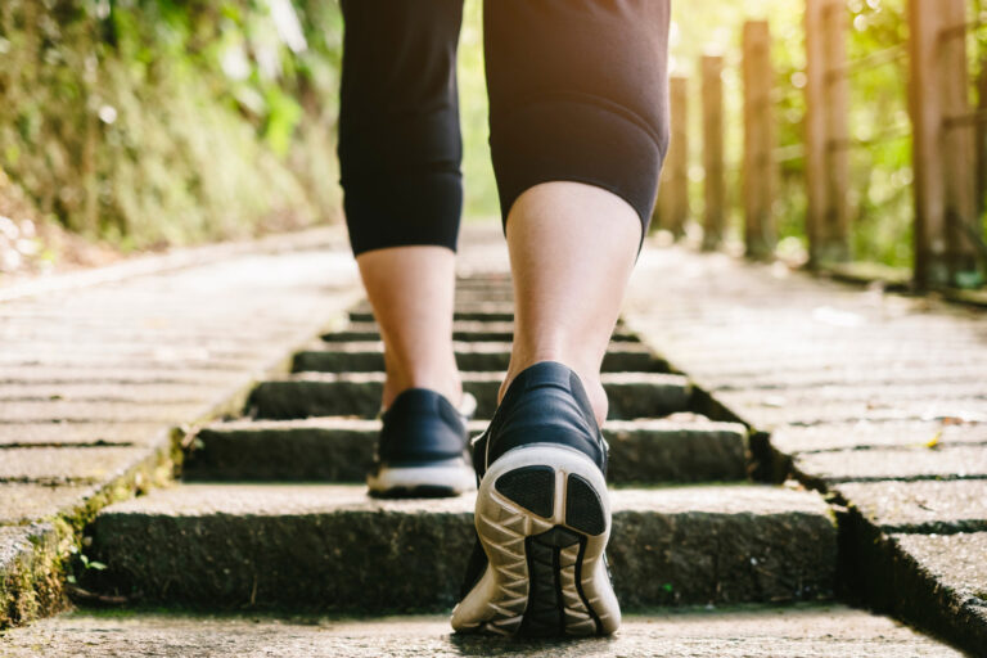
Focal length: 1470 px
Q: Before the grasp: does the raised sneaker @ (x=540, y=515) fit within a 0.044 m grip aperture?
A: no
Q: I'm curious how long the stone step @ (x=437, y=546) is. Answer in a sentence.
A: The physical length of the stone step @ (x=437, y=546) comes to roughly 0.70 m.
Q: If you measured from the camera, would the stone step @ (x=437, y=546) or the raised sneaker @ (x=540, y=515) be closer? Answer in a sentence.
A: For the stone step @ (x=437, y=546) versus the raised sneaker @ (x=540, y=515), closer to the camera is the raised sneaker.
